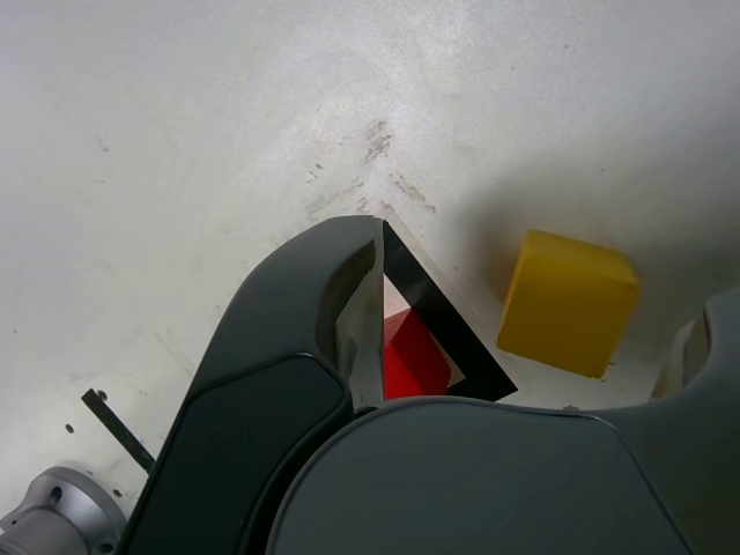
1. Of the spot at pixel 259,158 and the spot at pixel 162,257, is the latter farther from the camera?
yes
2. Tell me: the spot at pixel 261,75 or the spot at pixel 155,172, which is nearer the camera?
That's the spot at pixel 261,75.
3. Please tell me the depth of the spot at pixel 491,164 as seen from the camera.
190 mm, roughly.
4. Let me know the depth of the spot at pixel 230,355.
Estimated at 79 mm.
5. Tell me the distance between the spot at pixel 491,164 and the spot at pixel 155,172.
Somewhere around 183 mm.
6. Need depth of the spot at pixel 46,74 from the camera.
The depth is 254 mm.
7. What's the length of the vector from the spot at pixel 259,158 to the spot at pixel 162,257?
That's roughly 96 mm.
8. Find the distance between the spot at pixel 46,74 and the spot at pixel 230,355.
Just about 269 mm.
